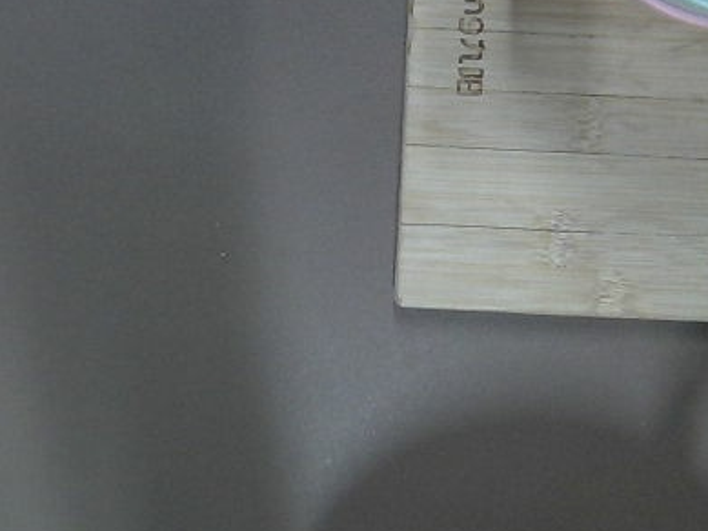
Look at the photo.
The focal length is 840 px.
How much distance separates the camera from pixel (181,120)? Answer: Roughly 0.334m.
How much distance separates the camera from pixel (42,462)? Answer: Roughly 0.356m.
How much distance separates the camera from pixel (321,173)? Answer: Roughly 0.336m.
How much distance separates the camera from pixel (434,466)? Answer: Roughly 0.355m.
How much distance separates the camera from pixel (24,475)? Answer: Roughly 0.356m.
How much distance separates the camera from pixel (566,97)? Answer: Roughly 0.319m.
